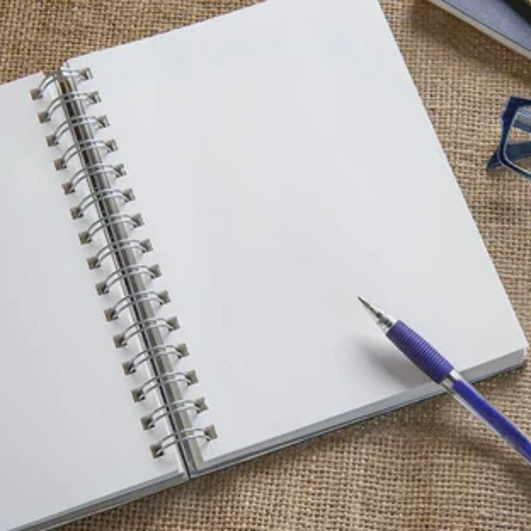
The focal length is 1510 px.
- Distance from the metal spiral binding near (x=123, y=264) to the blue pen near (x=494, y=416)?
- Close to 174 millimeters.
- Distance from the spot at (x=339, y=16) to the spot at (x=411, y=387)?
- Close to 174 millimeters.
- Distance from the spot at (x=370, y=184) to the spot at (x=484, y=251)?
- Close to 58 millimeters.
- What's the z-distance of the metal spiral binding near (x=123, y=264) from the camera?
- I'd say 659 millimeters.
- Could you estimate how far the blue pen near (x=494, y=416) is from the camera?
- Its depth is about 634 millimeters.
